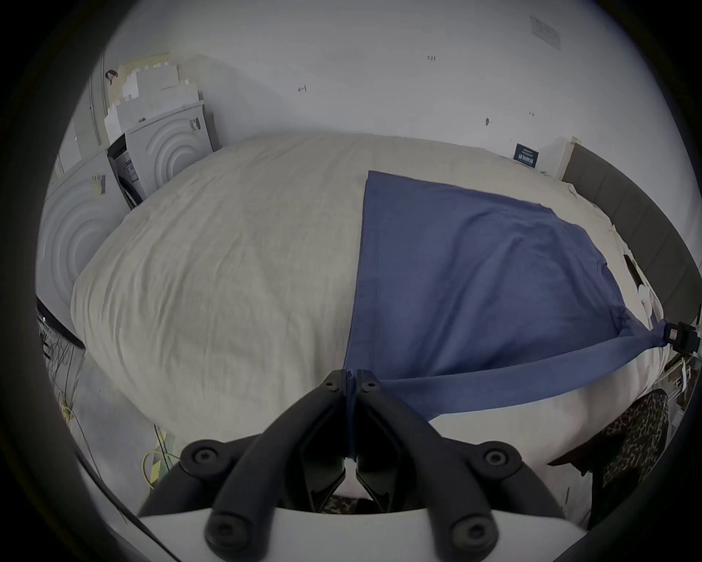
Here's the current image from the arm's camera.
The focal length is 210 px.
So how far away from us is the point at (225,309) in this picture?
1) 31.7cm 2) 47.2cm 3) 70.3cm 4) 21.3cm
4)
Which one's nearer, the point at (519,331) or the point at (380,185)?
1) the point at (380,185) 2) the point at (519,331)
2)
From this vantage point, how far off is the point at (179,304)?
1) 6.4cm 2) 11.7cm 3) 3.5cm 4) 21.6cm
4)
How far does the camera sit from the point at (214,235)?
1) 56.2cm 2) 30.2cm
2)
